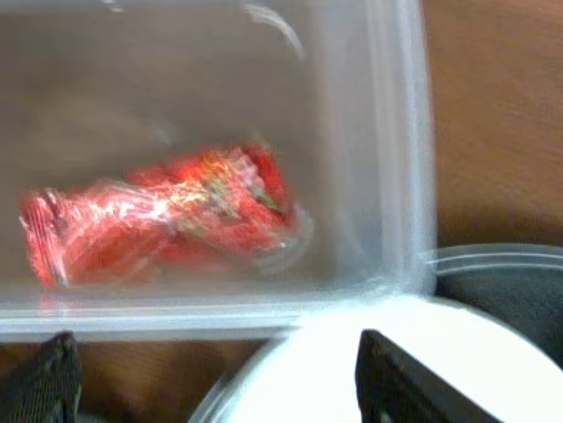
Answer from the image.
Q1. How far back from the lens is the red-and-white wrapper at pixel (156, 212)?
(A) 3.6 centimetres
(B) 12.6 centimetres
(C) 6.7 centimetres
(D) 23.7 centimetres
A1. (D) 23.7 centimetres

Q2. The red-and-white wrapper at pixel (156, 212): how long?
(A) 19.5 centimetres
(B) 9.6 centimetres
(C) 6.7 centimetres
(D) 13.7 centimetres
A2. (D) 13.7 centimetres

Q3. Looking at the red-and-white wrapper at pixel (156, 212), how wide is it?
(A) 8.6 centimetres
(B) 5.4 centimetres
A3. (B) 5.4 centimetres

